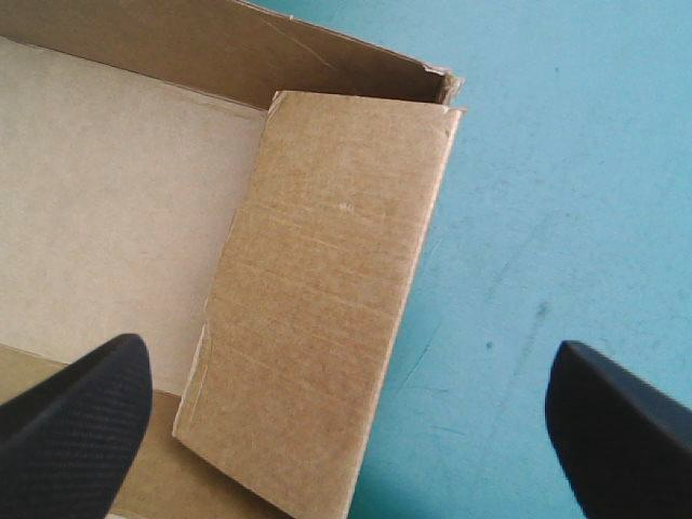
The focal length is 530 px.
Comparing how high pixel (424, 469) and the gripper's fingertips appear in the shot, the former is lower.
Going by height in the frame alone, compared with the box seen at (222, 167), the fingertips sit lower.
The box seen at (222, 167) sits 8.8 inches from the gripper's fingertips.
